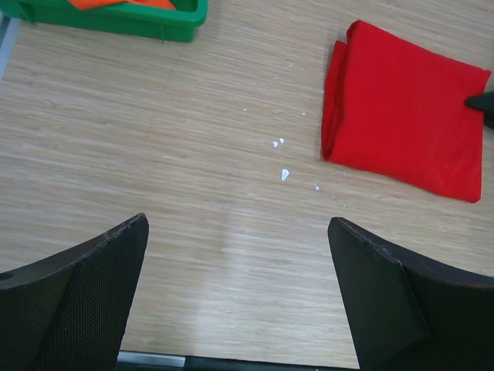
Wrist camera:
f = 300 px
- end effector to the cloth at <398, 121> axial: 24.2 cm.
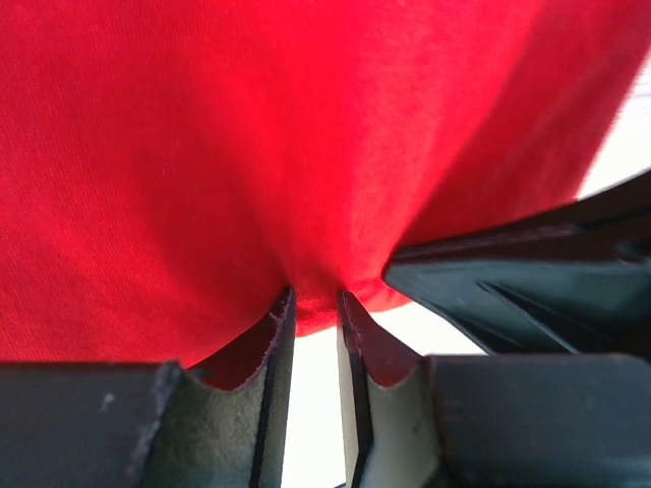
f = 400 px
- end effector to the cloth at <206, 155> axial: 1.3 cm.
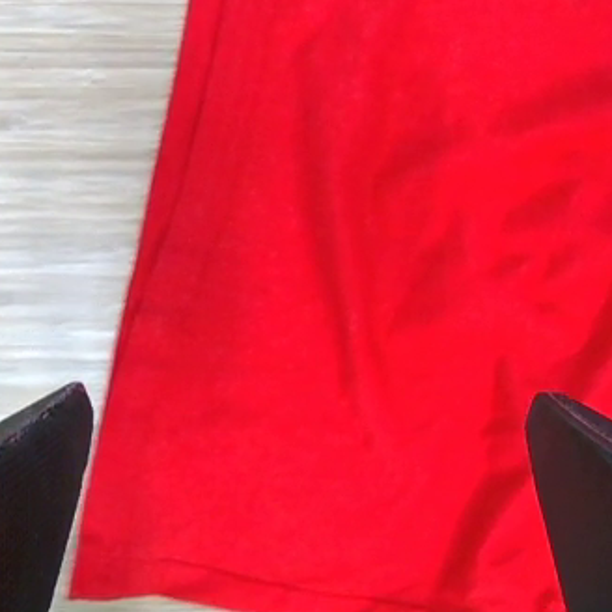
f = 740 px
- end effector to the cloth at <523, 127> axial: 15.5 cm.
